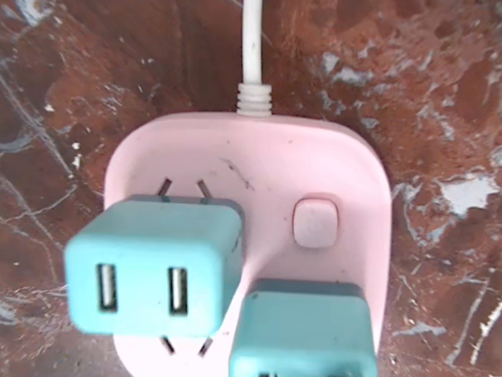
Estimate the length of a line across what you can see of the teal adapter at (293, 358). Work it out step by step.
Physical size ~ 3.9 cm
Opposite edges: (231, 356), (376, 362)
Size in the image = sqrt((376 - 231)**2 + (362 - 356)**2) = 145 px
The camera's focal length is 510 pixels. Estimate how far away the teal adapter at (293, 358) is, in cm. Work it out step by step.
Distance from the camera = focal length * physical size / size in the image = 510 * 3.9 / 145 = 13.7 cm
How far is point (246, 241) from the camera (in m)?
0.174
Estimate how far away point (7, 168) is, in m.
0.200
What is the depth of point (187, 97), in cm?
19.2
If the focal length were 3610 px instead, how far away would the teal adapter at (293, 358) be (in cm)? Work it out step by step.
Distance from the camera = focal length * physical size / size in the image = 3610 * 3.9 / 145 = 97.1 cm
